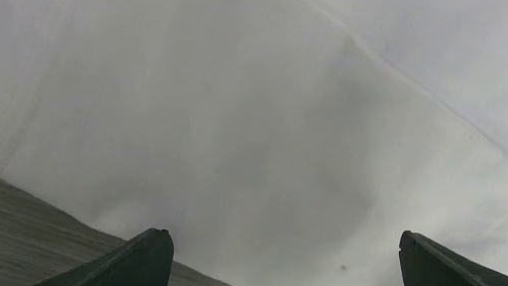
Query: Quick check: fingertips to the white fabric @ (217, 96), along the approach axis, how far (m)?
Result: 0.041
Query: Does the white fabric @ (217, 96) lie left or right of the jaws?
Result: left
